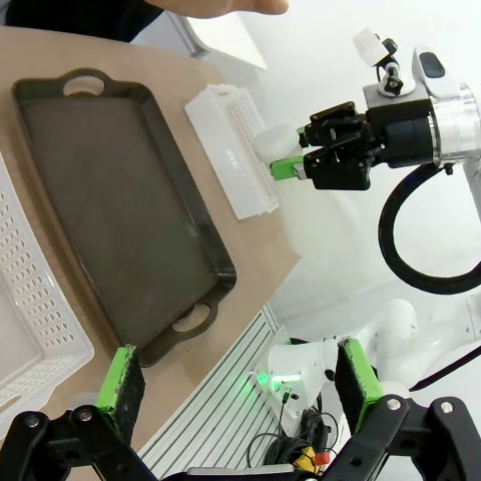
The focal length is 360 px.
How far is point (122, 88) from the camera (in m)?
0.550
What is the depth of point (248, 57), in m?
1.309
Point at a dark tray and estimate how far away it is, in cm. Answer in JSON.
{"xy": [142, 235], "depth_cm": 50.9}
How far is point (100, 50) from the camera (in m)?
0.555
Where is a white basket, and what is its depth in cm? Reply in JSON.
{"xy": [241, 170], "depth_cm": 71.7}
